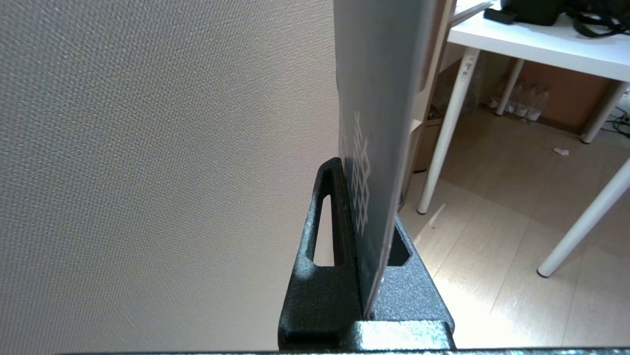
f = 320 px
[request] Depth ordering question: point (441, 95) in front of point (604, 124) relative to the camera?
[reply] Yes
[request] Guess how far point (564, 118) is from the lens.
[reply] From the look of it, point (564, 118) is 1.69 m from the camera.
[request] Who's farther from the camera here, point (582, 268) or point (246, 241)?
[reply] Seen from the camera, of point (582, 268) and point (246, 241) the further one is point (582, 268).
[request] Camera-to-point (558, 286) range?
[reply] The camera sees point (558, 286) at a depth of 1.08 m.
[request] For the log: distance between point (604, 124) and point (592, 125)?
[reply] Straight-line distance, point (604, 124) to point (592, 125): 0.28 m.
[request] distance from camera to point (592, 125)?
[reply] From the viewpoint of this photo, point (592, 125) is 1.61 m away.
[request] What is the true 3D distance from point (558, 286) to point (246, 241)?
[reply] As the crow flies, point (558, 286) to point (246, 241) is 1.27 m.
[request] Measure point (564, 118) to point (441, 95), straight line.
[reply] The straight-line distance between point (564, 118) and point (441, 95) is 0.91 m.
